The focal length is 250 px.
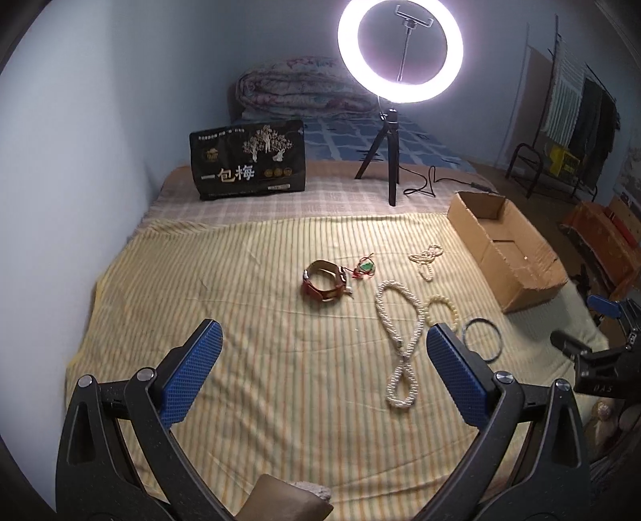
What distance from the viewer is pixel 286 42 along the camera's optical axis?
105.3 centimetres

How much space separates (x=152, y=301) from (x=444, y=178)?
742 millimetres

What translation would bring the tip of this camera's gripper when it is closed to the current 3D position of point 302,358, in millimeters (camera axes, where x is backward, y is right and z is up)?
(-126, -21, -82)

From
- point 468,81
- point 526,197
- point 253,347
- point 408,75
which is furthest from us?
point 526,197

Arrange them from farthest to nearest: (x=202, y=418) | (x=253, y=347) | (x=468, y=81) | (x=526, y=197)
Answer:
1. (x=526, y=197)
2. (x=468, y=81)
3. (x=253, y=347)
4. (x=202, y=418)

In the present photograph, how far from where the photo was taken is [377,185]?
557 mm

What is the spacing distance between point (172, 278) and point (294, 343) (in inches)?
8.10

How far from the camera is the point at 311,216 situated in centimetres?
44.6

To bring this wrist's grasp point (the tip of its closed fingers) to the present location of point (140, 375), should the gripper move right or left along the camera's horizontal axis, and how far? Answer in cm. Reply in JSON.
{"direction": "left", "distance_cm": 6.2}

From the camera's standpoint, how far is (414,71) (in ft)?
1.163

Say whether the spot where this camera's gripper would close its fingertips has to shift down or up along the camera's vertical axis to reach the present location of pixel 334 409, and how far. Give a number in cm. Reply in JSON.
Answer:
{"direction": "down", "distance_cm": 12.5}

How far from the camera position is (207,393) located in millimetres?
214

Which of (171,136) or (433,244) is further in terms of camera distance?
(171,136)

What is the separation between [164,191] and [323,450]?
0.594 meters

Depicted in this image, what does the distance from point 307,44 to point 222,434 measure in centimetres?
168.0

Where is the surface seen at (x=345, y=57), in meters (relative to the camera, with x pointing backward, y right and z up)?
(-0.326, 0.042, 0.337)

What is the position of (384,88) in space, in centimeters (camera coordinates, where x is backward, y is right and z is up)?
(-37.7, 11.7, 30.9)

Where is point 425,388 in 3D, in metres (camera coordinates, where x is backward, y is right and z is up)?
(-0.230, 0.117, -0.153)

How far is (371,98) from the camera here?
3.361 feet

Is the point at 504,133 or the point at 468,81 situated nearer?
the point at 468,81

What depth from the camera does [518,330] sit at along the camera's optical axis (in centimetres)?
27.7

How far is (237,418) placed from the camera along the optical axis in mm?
200

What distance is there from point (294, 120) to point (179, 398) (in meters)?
0.481

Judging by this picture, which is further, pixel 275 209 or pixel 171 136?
pixel 171 136

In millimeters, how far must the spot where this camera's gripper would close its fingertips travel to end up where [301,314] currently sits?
174

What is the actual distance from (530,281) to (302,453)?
46.0cm

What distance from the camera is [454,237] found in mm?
425
